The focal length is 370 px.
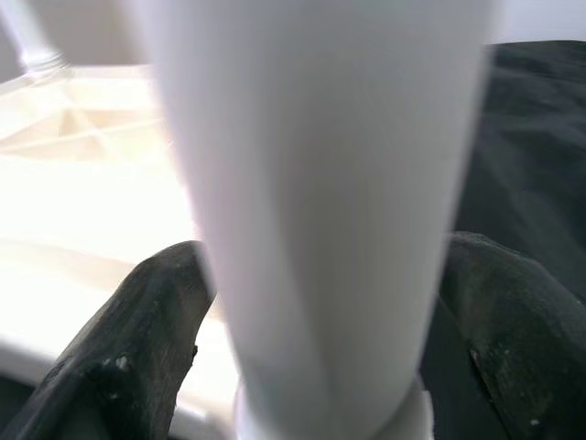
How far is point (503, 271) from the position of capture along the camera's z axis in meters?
0.07

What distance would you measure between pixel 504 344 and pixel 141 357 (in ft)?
0.20

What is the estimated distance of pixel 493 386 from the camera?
0.216ft

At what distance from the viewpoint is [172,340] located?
68 millimetres

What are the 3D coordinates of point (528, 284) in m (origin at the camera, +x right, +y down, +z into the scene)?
(0.042, 0.013, 0.065)

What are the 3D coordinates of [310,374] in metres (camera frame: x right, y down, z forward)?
(0.003, 0.026, 0.061)

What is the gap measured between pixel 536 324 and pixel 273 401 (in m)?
0.05

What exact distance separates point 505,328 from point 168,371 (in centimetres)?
6.1

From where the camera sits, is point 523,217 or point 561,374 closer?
point 561,374

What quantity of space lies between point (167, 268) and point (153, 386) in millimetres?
22

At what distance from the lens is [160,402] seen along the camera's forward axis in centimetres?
6.5

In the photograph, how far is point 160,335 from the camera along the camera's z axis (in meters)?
0.07

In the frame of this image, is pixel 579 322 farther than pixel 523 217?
No

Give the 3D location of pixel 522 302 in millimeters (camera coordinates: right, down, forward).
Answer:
(40, 15, 64)

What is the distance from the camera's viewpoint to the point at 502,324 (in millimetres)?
66

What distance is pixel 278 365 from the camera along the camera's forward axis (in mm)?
62

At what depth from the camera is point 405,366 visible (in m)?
0.07

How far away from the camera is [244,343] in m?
0.06

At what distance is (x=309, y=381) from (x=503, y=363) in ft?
0.11
